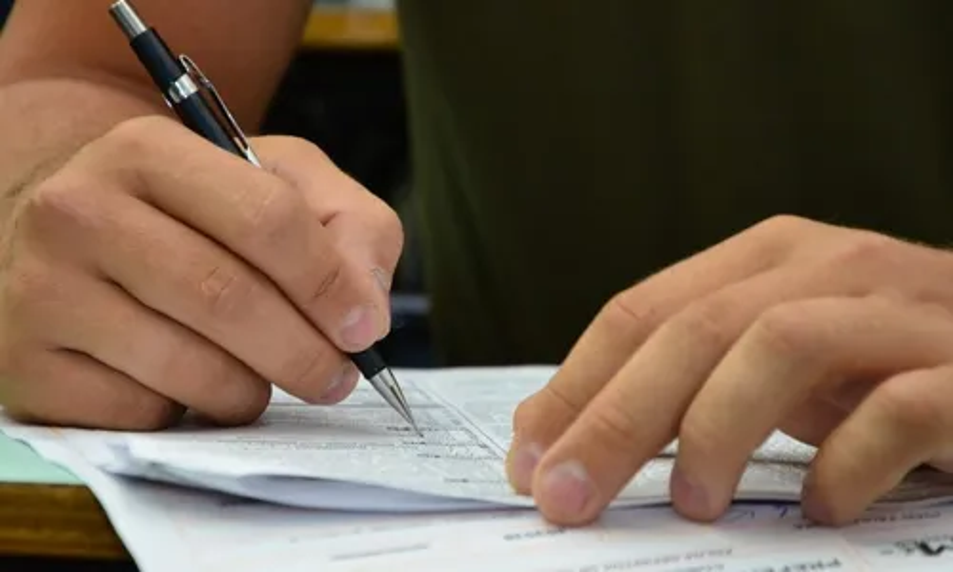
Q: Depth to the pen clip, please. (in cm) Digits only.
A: 55.3
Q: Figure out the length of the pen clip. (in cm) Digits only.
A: 3.7
